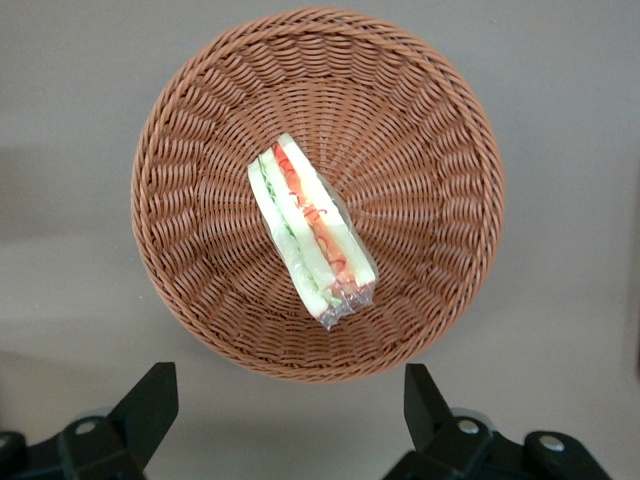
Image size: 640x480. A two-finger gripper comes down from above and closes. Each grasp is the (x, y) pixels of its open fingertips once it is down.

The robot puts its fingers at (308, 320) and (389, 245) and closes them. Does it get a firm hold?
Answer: Yes

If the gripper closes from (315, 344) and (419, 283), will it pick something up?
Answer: No

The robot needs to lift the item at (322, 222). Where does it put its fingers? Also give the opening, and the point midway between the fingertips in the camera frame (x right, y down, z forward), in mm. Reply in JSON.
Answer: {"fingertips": [[263, 274], [368, 200]], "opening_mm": 88, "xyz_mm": [-5, -5, 265]}

